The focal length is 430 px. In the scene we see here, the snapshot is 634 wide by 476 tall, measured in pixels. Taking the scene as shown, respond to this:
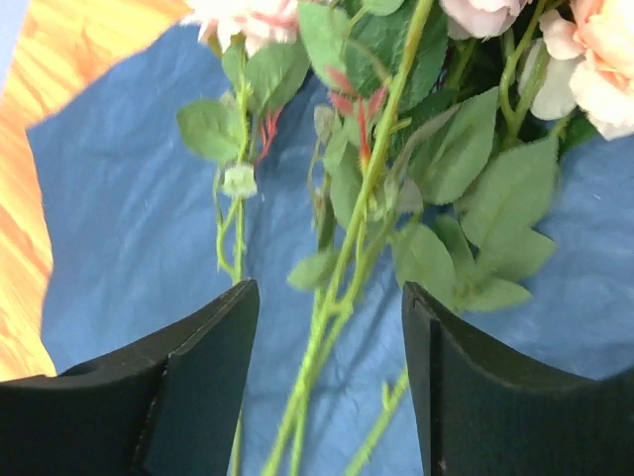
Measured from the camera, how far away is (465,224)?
18.3 cm

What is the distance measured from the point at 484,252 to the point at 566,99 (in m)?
0.068

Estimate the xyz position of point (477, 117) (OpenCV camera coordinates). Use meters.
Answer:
(0.065, -0.049, 0.167)

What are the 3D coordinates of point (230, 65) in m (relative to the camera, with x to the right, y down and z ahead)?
(-0.045, -0.091, 0.227)

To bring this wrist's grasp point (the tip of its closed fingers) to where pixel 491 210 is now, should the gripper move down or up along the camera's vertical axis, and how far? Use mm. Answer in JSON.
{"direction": "up", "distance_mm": 30}

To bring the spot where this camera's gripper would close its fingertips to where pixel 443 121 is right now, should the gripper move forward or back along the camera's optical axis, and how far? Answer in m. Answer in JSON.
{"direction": "forward", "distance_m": 0.021}

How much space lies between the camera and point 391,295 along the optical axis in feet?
0.748

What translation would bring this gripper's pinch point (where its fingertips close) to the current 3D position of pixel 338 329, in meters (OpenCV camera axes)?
(0.008, 0.033, 0.091)

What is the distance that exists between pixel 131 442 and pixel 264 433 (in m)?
0.230

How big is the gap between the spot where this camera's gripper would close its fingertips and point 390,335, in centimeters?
9.4

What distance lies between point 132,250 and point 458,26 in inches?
10.61

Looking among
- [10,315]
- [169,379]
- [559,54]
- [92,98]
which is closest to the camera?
[169,379]

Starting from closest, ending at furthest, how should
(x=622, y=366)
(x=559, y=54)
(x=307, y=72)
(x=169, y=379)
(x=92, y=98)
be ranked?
1. (x=169, y=379)
2. (x=559, y=54)
3. (x=622, y=366)
4. (x=307, y=72)
5. (x=92, y=98)

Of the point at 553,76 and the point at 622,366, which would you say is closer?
the point at 553,76

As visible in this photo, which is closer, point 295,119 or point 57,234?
point 295,119

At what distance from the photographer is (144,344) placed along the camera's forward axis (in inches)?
3.61

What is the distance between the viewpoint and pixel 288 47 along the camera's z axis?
0.216 m

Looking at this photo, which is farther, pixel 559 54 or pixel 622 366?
pixel 622 366

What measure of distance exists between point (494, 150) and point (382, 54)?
6.4 cm

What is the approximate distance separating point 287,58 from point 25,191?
0.320 metres

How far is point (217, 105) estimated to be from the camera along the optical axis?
0.737 ft

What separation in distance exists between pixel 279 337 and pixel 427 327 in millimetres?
179

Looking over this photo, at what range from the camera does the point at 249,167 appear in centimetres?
23.4

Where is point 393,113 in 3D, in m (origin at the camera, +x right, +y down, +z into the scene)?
(0.029, -0.046, 0.156)

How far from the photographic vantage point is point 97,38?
1.155ft

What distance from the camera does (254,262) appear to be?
27.6cm

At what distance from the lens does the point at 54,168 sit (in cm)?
38.1
